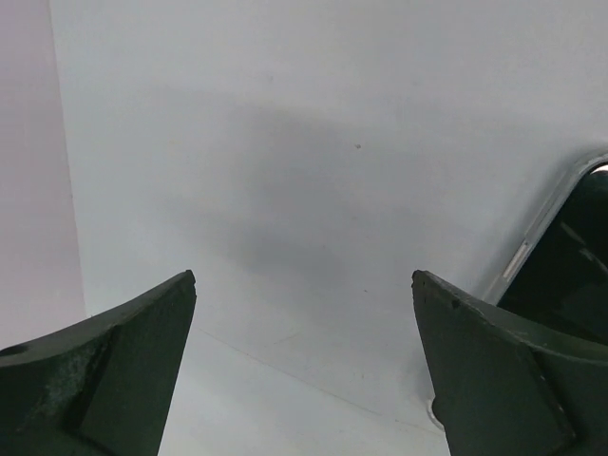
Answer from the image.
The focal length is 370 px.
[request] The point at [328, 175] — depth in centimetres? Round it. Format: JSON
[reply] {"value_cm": 19}
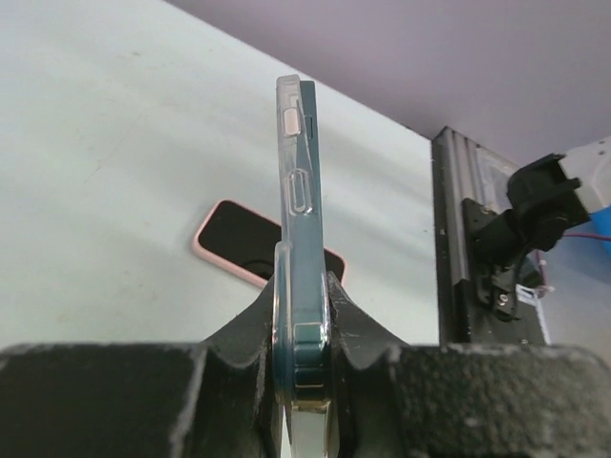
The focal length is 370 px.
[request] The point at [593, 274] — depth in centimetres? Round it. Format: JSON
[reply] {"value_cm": 63}
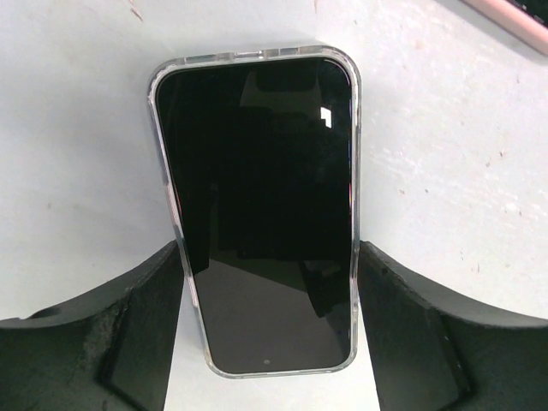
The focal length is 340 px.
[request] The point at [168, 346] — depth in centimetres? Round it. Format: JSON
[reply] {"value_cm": 12}
